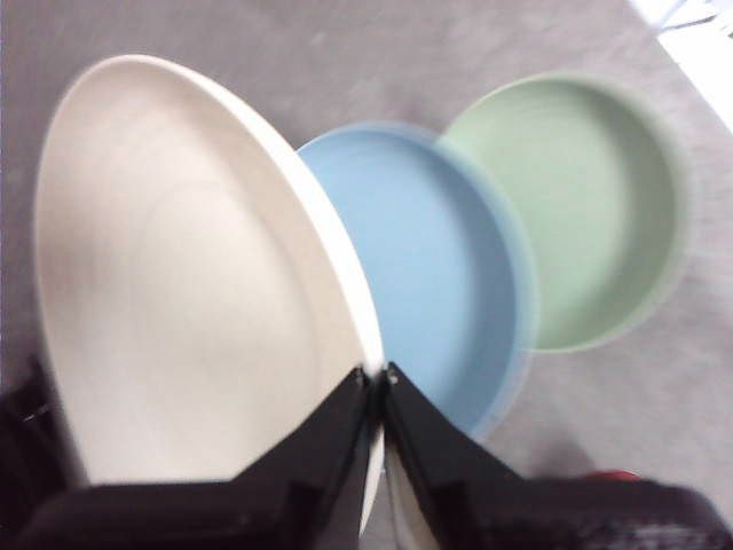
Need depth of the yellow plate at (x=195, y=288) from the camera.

19.0 centimetres

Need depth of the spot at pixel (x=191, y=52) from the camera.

46.6 centimetres

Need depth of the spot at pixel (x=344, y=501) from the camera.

9.1 centimetres

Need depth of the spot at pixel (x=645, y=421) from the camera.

46.8 centimetres

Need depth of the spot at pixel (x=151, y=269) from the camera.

20.3 centimetres

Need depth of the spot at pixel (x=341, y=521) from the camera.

9.1 centimetres

